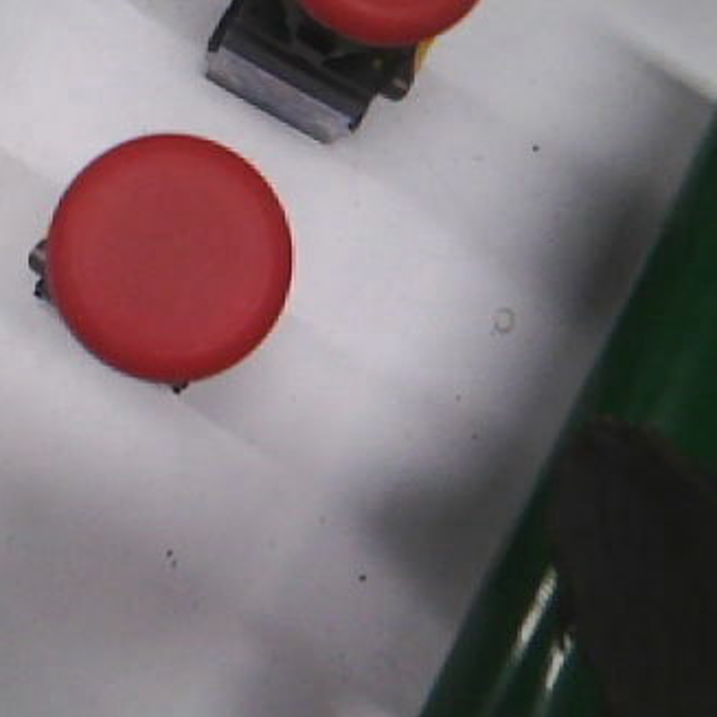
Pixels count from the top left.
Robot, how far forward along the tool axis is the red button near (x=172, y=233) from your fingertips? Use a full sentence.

Depth-wise, along the approach, the red button near (x=172, y=233) lies in front of the fingers by 61mm.

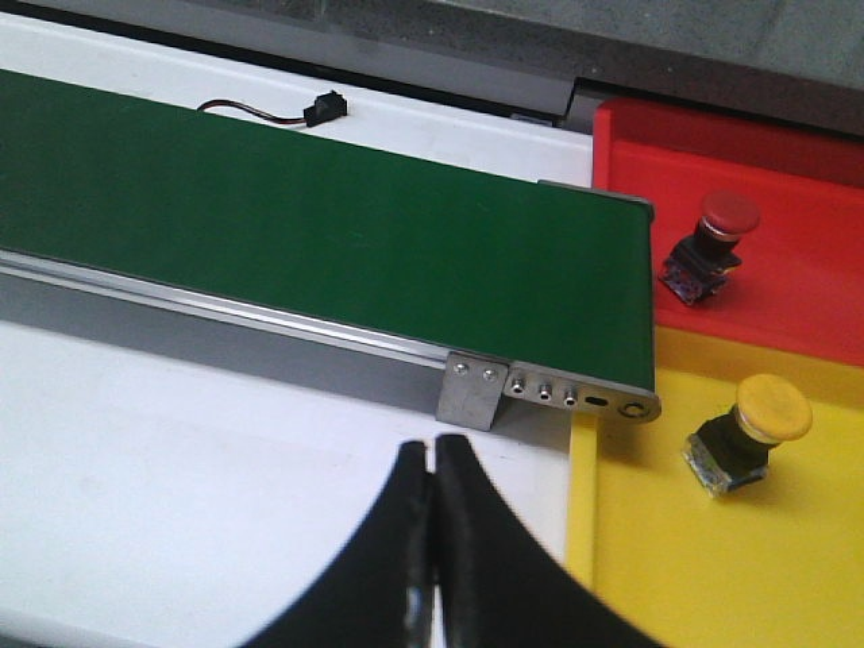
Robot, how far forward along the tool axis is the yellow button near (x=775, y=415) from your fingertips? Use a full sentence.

Depth-wise, along the approach, the yellow button near (x=775, y=415) lies in front of the fingers by 194mm.

